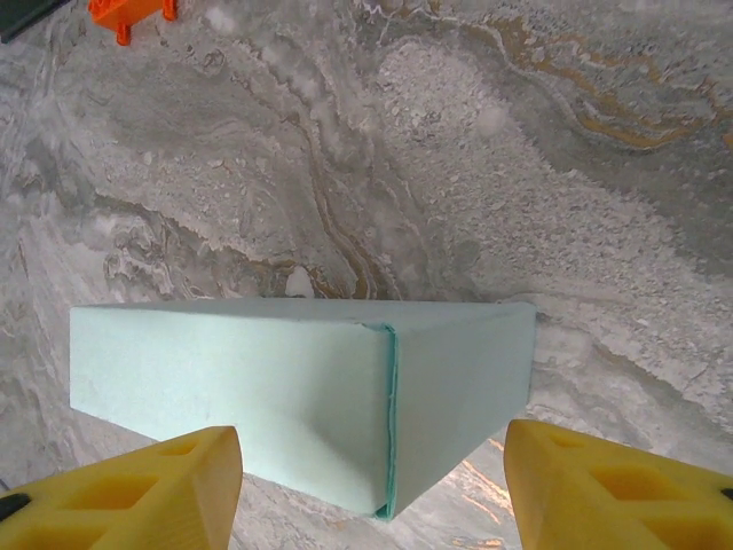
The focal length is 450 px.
> Which is more close to camera, the spot at pixel 608,270 or the spot at pixel 359,68?
the spot at pixel 608,270
> Is the spot at pixel 637,116 more distant from the camera than 87mm? (Y/N)
Y
> Tell me how far into the scene the spot at pixel 436,109 sits, measured from the camera. Use mm.
about 196mm
